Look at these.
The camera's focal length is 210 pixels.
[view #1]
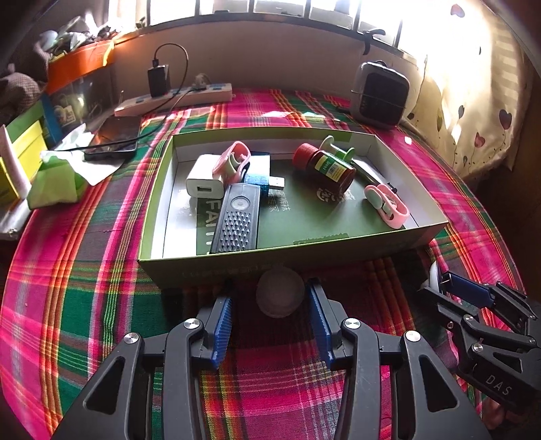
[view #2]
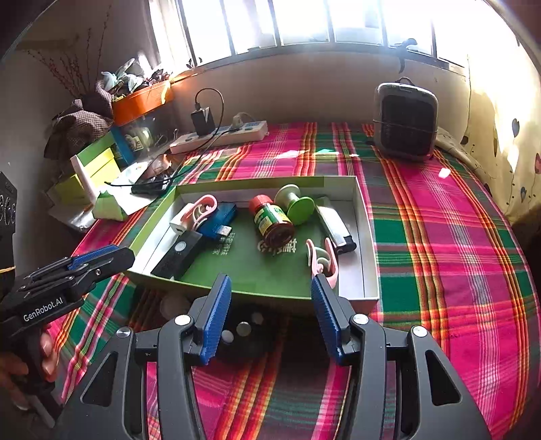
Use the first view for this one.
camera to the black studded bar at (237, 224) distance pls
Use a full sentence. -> Seen from the camera, the black studded bar at (237, 224) lies at a depth of 5.0 in.
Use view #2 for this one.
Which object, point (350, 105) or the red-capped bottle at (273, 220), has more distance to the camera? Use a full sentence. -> Given point (350, 105) and the red-capped bottle at (273, 220), the farther one from the lens is point (350, 105).
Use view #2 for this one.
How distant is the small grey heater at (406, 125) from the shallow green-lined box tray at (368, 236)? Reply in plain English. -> Straight-line distance, the shallow green-lined box tray at (368, 236) to the small grey heater at (406, 125): 9.8 in.
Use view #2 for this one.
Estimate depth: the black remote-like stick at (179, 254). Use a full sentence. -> Measured from the camera, the black remote-like stick at (179, 254) is 7.6 in away.
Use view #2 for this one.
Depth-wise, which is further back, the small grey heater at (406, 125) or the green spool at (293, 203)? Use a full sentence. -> Between the small grey heater at (406, 125) and the green spool at (293, 203), the object deeper in the scene is the small grey heater.
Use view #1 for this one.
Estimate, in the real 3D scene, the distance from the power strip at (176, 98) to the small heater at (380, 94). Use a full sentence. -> The power strip at (176, 98) and the small heater at (380, 94) sit about 15.6 in from each other.
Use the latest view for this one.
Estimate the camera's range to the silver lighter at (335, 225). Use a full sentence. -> Measured from the camera, the silver lighter at (335, 225) is 8.0 in away.
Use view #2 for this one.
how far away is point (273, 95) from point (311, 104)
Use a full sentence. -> The estimated distance from point (273, 95) to point (311, 104) is 4.1 in.
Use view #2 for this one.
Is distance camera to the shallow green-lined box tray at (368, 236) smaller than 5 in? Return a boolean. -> False
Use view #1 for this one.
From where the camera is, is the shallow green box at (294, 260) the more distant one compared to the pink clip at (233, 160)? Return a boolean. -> False
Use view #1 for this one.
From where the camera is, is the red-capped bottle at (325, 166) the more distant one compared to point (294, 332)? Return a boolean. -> True
